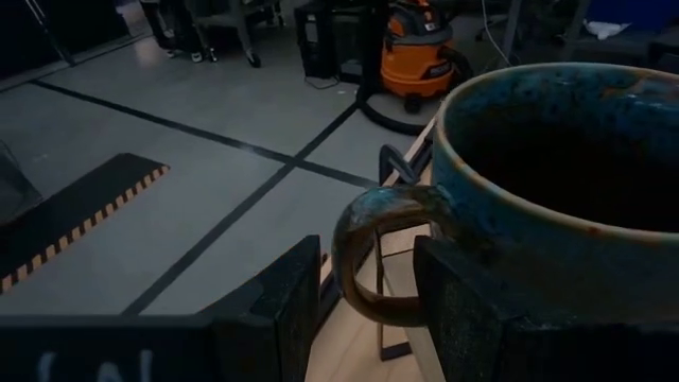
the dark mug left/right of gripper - Right.
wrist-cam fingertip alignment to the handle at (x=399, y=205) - 0.3 in right / 0.7 in up.
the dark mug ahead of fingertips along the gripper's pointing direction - 2.1 in.
